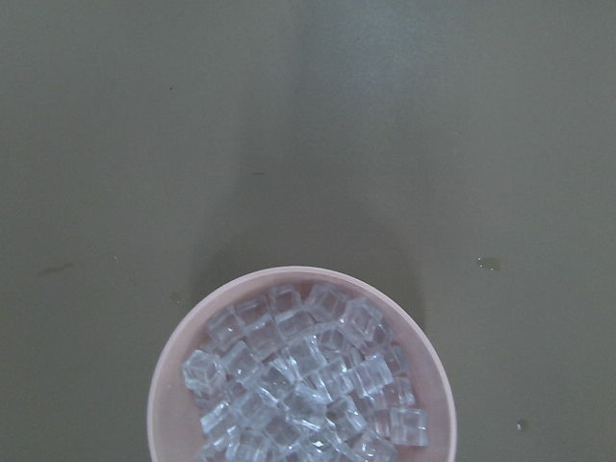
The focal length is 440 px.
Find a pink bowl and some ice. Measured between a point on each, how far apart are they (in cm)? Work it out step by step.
Pink bowl: at (176, 440), depth ≈ 31.8 cm
Ice: at (407, 430), depth ≈ 32.1 cm
Gap in the image plane ≈ 16.6 cm
Depth gap = 32.1 - 31.8 = 0.3 cm
Distance = sqrt(gap in the image plane^2 + depth gap^2) = sqrt(16.6^2 + 0.3^2) = 16.6 cm
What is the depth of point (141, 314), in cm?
39.9
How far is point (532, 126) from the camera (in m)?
0.386
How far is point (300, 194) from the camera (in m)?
0.396
